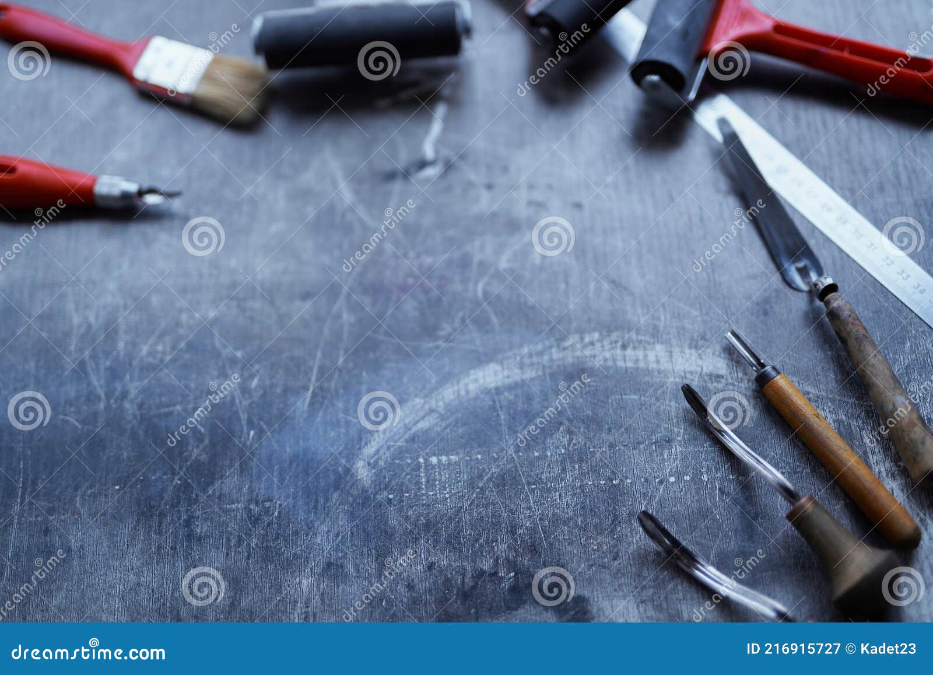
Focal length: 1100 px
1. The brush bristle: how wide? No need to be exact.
4 centimetres
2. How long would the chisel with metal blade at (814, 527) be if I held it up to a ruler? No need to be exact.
13 centimetres
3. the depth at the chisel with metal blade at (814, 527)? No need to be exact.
49 centimetres
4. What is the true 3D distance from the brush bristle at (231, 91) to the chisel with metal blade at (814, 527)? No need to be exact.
37 centimetres
